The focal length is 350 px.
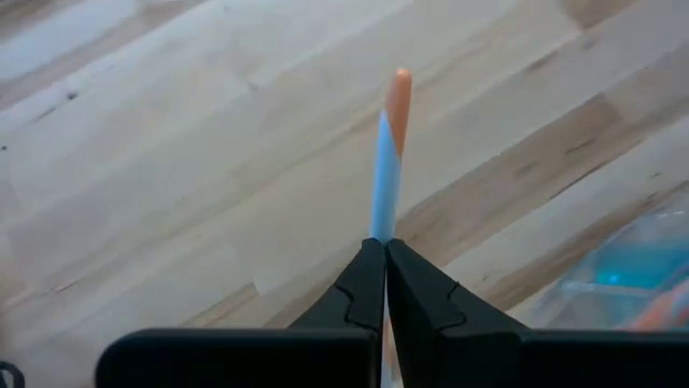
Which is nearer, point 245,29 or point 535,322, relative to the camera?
point 535,322

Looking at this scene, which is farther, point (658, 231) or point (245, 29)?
point (245, 29)

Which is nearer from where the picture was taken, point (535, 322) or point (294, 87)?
point (535, 322)

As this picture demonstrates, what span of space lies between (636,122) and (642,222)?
2.79 inches

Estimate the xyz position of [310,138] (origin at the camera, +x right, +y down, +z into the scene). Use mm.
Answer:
(-26, -41, 248)

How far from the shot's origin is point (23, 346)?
22.5 centimetres

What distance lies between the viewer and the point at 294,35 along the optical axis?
0.27 m

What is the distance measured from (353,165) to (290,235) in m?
0.07

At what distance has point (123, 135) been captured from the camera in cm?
25.3

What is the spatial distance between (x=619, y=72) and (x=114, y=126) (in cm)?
37.1

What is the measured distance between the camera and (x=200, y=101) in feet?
0.84

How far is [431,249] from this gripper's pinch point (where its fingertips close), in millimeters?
129

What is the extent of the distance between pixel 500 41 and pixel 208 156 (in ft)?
0.76

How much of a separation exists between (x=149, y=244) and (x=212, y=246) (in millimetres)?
44

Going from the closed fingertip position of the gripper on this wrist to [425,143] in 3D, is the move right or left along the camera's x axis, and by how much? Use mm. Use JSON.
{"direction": "right", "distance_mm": 45}

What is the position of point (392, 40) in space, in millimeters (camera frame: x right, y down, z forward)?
(34, -117, 261)

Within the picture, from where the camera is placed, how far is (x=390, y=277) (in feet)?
0.29

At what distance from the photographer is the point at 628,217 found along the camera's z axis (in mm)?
229

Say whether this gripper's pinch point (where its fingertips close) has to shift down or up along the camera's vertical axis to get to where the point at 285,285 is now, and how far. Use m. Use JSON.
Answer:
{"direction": "down", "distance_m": 0.039}

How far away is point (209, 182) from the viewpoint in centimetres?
24.4

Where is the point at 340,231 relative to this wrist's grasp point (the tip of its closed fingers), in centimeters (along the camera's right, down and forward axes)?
(-1.4, 0.4, 12.4)

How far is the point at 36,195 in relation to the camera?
246 mm

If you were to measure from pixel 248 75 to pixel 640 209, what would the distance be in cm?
28.8

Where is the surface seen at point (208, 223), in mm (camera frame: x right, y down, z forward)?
(-95, 18, 238)

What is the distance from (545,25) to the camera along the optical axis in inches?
10.18
